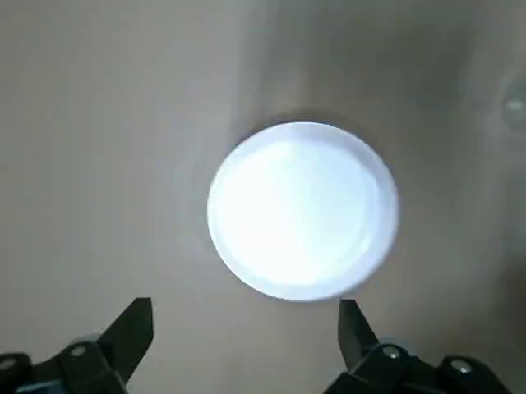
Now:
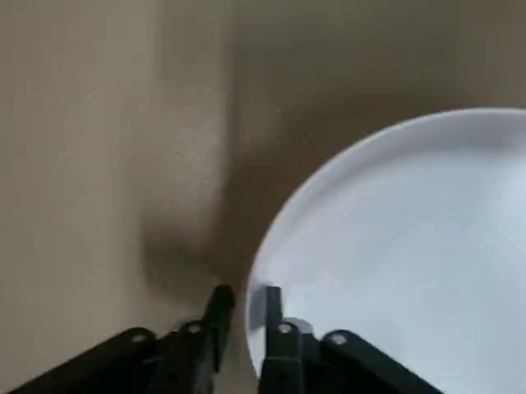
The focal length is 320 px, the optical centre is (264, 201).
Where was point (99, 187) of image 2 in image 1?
[131, 147]
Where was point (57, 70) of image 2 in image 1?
[115, 93]
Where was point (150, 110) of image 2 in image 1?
[156, 112]
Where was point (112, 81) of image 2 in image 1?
[139, 99]
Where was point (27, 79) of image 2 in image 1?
[102, 96]
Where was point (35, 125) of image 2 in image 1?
[104, 117]
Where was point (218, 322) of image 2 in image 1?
on the gripper
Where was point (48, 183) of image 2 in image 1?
[108, 144]
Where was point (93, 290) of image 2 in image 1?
[126, 197]
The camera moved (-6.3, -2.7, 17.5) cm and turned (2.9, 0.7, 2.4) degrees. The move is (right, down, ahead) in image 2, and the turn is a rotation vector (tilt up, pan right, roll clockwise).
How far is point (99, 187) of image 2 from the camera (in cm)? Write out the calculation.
In image 1: (131, 147)
Lens distortion: small
Corrected for the turn = (131, 147) rotated by (-2.9, -0.7, -2.4) degrees = (126, 169)
Disparity in x = 126 - 99 = 27 px
Pixels from centre = 126 - 264 = -138 px
Depth = (focal length * move right - pixels from centre * move ahead) / disparity = (320 * (-6.3) - (-138) * 17.5) / 27 = (-2016 - (-2415)) / 27 = 399 / 27 = 14.8 cm
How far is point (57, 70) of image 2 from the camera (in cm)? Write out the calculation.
In image 1: (115, 93)
Lens distortion: small
Corrected for the turn = (115, 93) rotated by (-2.9, -0.7, -2.4) degrees = (108, 116)
Disparity in x = 108 - 57 = 51 px
Pixels from centre = 108 - 264 = -156 px
Depth = (focal length * move right - pixels from centre * move ahead) / disparity = (320 * (-6.3) - (-156) * 17.5) / 51 = (-2016 - (-2730)) / 51 = 714 / 51 = 14.0 cm
